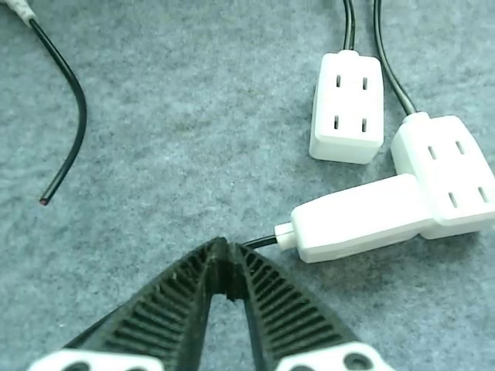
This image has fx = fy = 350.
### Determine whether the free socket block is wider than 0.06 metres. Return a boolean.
false

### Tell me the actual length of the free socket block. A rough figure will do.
0.05 metres

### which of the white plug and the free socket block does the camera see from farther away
the free socket block

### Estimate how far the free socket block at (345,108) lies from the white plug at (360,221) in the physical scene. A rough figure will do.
0.05 metres

